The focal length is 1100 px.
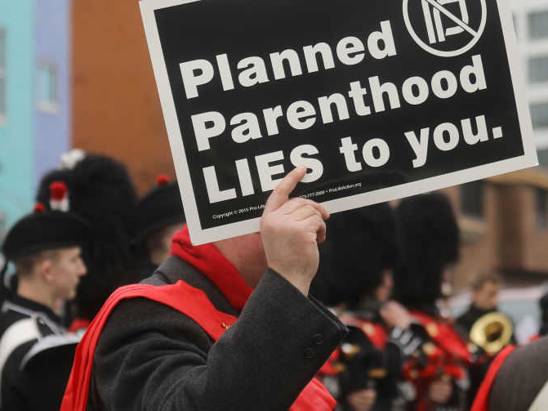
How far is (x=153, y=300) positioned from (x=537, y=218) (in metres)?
44.6

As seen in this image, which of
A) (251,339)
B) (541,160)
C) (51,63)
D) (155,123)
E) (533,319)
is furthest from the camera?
(541,160)

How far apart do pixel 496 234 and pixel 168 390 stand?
4228cm

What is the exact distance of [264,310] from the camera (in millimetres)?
1909

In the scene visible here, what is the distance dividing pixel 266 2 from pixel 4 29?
16.6 m

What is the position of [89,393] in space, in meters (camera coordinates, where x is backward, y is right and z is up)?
(-2.16, -0.36, -0.37)

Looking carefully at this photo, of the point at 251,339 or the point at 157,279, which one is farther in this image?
the point at 157,279

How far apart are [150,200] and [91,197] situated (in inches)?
53.0

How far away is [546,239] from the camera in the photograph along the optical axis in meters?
45.6

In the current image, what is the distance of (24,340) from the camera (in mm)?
4213

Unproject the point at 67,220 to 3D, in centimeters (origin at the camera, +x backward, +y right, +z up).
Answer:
(-463, -86, -6)

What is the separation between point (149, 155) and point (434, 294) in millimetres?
21135

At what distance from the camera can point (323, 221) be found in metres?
2.02

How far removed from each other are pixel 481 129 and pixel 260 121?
46 centimetres

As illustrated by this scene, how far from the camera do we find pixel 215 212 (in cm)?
211

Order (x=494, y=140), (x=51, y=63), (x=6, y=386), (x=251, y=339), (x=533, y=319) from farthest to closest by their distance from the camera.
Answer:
(x=51, y=63) > (x=533, y=319) > (x=6, y=386) > (x=494, y=140) > (x=251, y=339)

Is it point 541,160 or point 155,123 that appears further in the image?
point 541,160

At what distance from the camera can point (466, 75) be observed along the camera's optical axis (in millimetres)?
2241

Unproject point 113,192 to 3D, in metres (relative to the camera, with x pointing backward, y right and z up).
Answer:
(-5.55, -0.80, 0.07)

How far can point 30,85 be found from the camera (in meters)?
18.5

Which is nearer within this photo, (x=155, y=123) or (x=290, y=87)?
(x=290, y=87)

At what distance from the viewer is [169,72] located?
214 cm

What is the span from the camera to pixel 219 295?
2.23 m
